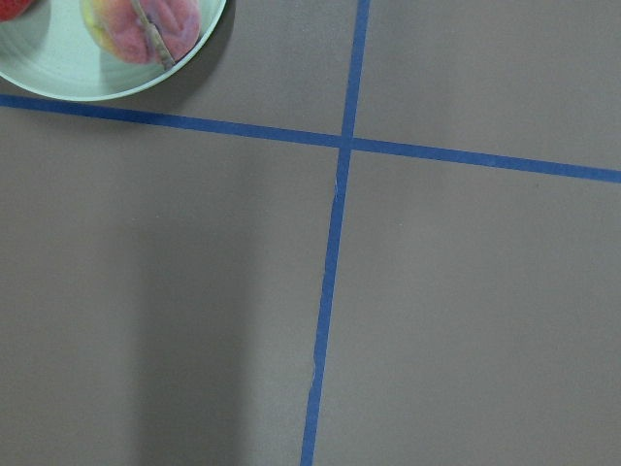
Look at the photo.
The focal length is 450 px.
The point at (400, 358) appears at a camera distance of 38.3 cm.
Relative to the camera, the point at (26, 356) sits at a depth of 37.4 cm.
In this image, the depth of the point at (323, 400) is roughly 38.1 cm.
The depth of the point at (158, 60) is 33.6 cm.
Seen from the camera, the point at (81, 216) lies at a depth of 37.5 cm.
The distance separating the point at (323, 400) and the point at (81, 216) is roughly 25.7 cm.
